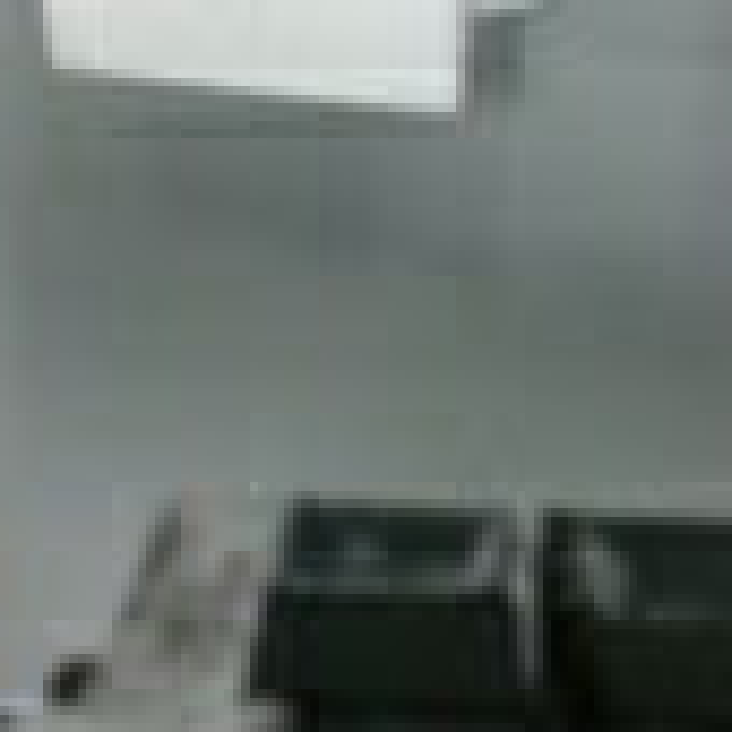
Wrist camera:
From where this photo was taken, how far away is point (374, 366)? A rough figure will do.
About 17 centimetres.
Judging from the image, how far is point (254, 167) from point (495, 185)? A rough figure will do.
It comes to 3 centimetres.
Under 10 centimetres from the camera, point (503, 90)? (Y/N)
N
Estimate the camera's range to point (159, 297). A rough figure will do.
It's 17 centimetres away.
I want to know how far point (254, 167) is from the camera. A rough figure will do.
Approximately 16 centimetres.
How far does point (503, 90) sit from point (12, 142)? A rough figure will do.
That's roughly 6 centimetres.
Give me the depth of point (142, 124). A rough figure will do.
Somewhere near 16 centimetres.
